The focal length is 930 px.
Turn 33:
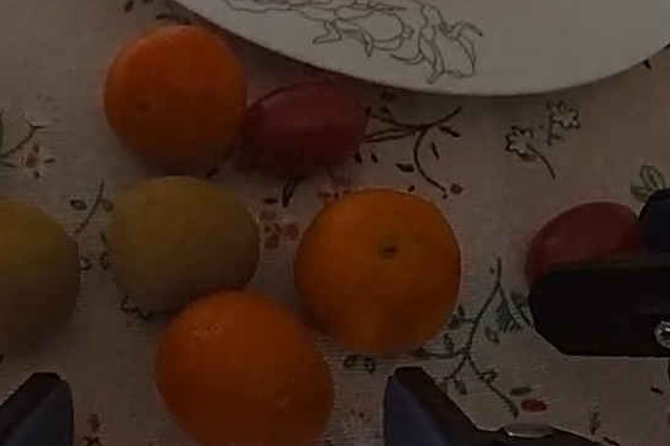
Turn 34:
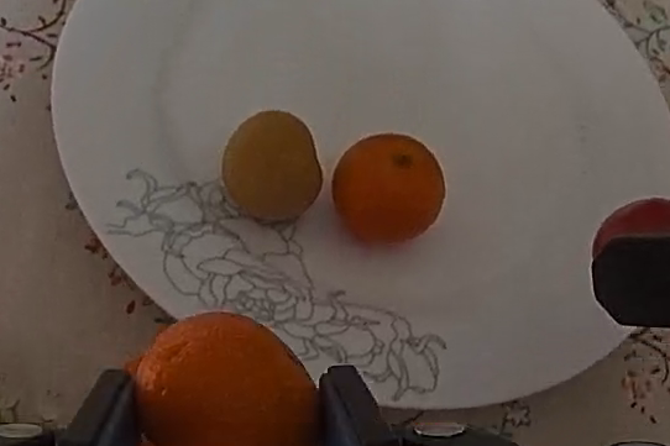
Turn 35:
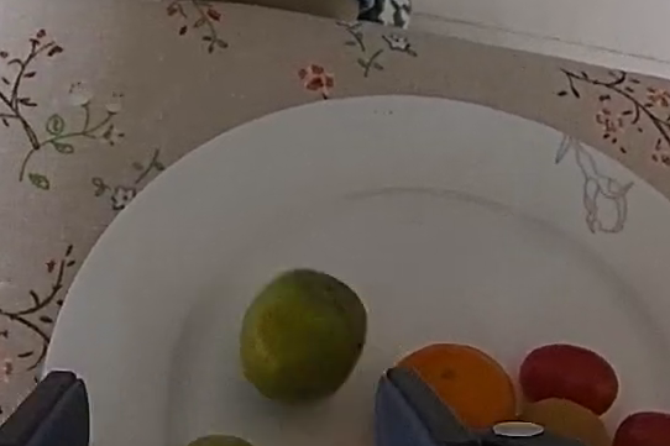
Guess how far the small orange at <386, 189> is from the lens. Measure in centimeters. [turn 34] 24.8 centimetres
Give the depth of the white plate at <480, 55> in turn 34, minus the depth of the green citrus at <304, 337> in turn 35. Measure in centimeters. 9.5 centimetres
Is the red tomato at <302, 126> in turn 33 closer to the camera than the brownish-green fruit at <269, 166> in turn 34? Yes
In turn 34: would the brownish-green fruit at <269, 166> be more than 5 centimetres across No
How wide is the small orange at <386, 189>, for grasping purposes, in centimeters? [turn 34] 3.1 centimetres
